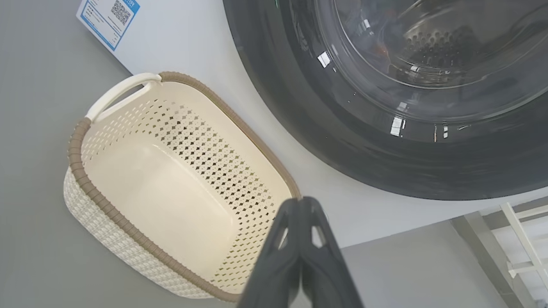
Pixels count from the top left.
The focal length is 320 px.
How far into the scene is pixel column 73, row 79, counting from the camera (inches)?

Depth: 19.1 in.

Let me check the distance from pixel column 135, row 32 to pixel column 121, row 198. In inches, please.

About 9.4 in apart.

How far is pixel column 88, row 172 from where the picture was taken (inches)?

Its depth is about 17.5 in.

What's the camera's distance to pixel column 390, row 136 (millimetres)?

Close to 383 mm.

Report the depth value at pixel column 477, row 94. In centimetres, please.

Pixel column 477, row 94 sits about 33.7 cm away.

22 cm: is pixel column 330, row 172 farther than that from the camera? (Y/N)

Y

